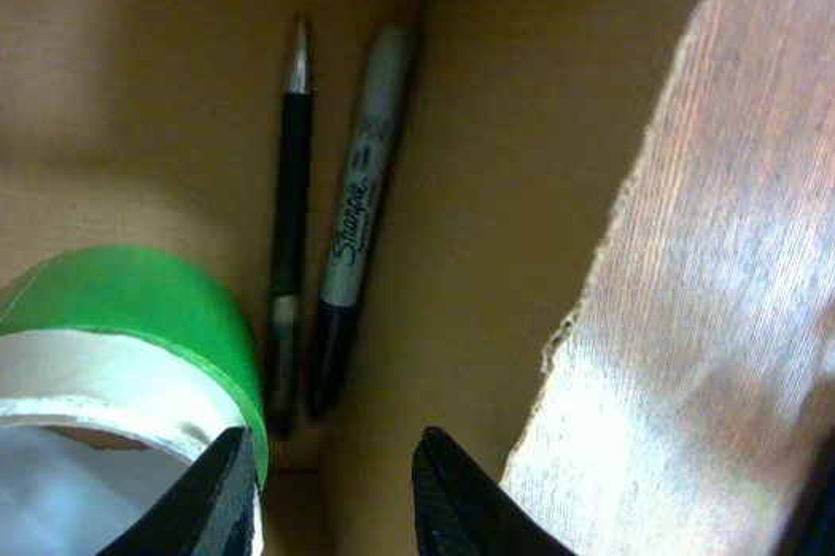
- Suppose the picture is rotated 360 degrees. Which side of the gripper would the cream tape roll at 24,388 then be on, right or left?
- Left
- Would moving the cream tape roll at 24,388 rightward in the camera view bring it horizontally closer to the Sharpie marker at 357,207?
- Yes
- Picture this frame reflected across its vertical center line. On which side of the green tape roll at 153,308, right or left, does the Sharpie marker at 357,207 land?
- Left
- If you push the black pen at 291,191 toward the centre of the photo, on which side of it are you, left or right?
- Left
- Which side of the green tape roll at 153,308 needs a block so the black pen at 291,191 can't slide sideways into it, left or right, from the camera's view?
- Right
